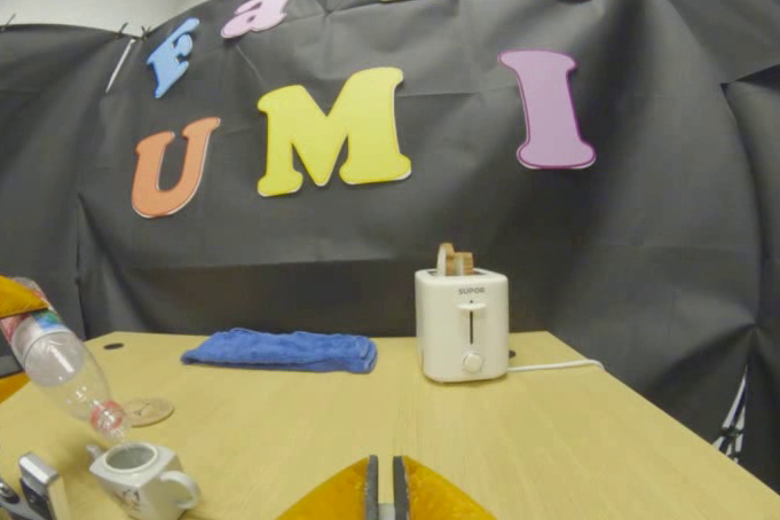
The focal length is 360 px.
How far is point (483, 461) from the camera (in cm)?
29.8
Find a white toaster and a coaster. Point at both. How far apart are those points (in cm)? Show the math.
White toaster: pixel (462, 324), depth ≈ 48.6 cm
Coaster: pixel (148, 410), depth ≈ 38.7 cm
Gap in the image plane ≈ 44.0 cm
Depth gap = 48.6 - 38.7 = 9.9 cm
Total distance = sqrt(gap in the image plane^2 + depth gap^2) = sqrt(44.0^2 + 9.9^2) = 45.1 cm
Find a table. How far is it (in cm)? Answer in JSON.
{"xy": [572, 451], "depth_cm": 29.1}
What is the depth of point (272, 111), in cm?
74.0
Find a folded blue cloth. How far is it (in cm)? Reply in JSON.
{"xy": [281, 349], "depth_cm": 63.4}
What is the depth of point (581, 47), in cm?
51.3
